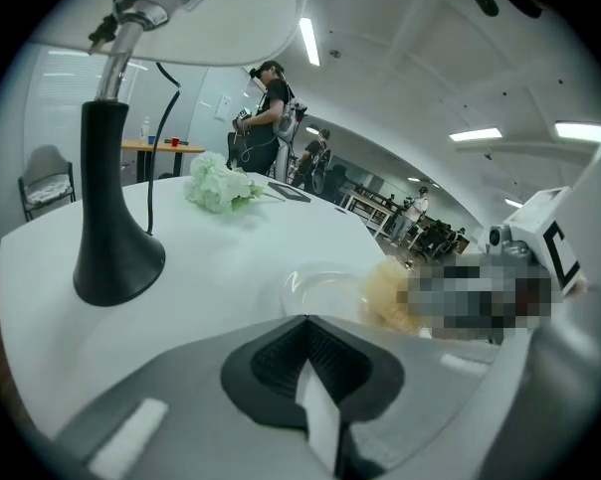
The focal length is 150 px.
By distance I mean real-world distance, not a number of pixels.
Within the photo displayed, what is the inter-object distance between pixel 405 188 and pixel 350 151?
1.635 m

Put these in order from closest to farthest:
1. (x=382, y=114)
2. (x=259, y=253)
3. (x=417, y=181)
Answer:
(x=259, y=253) → (x=382, y=114) → (x=417, y=181)

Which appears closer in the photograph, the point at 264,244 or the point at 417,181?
the point at 264,244

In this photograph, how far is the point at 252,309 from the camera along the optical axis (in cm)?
11.8

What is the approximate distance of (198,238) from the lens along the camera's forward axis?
16.6 cm

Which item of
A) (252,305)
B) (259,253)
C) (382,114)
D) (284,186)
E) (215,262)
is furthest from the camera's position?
(382,114)

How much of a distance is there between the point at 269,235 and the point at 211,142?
2.863m

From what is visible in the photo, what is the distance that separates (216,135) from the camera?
6.850 feet

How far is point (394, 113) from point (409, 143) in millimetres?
666

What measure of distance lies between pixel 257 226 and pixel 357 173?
3.665m

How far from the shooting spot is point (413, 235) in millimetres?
3210

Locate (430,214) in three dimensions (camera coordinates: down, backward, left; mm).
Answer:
(-698, -3226, -3425)

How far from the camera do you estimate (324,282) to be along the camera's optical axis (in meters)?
0.177

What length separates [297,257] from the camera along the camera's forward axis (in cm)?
21.3

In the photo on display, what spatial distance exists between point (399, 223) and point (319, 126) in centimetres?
277.6

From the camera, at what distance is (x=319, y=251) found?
253mm

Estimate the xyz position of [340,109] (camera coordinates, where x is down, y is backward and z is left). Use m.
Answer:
(-2.518, -2.325, -0.769)

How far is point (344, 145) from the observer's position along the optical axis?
295.7 centimetres

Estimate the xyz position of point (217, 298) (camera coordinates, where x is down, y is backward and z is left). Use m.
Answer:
(0.049, -0.113, 0.070)

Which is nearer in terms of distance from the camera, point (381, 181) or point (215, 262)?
point (215, 262)

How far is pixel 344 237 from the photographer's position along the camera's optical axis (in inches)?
14.53

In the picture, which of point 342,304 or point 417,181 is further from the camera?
point 417,181

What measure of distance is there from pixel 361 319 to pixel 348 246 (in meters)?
0.197
